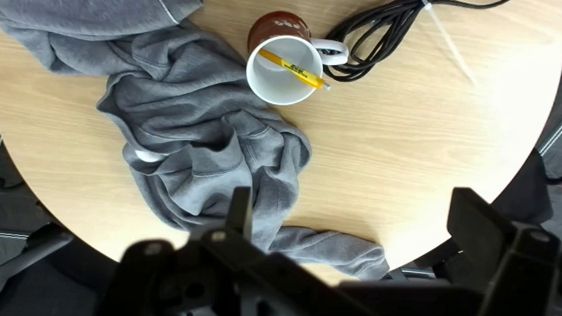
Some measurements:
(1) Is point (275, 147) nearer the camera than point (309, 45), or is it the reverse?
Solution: point (309, 45)
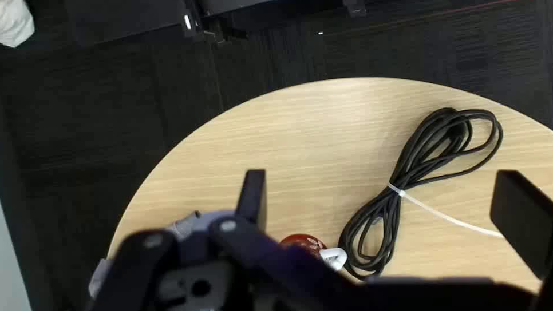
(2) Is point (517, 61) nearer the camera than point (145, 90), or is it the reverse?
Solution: point (517, 61)
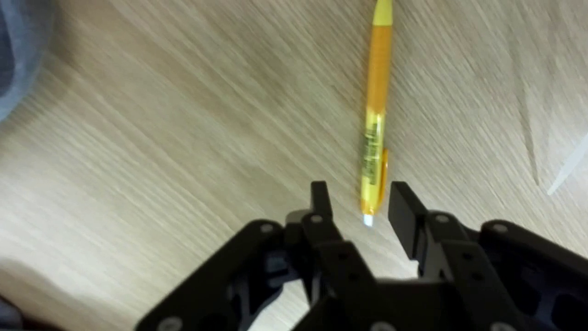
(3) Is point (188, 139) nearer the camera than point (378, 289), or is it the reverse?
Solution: point (378, 289)
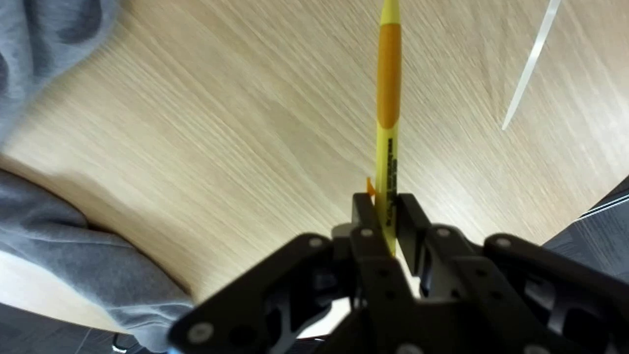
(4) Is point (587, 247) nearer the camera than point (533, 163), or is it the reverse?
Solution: point (533, 163)
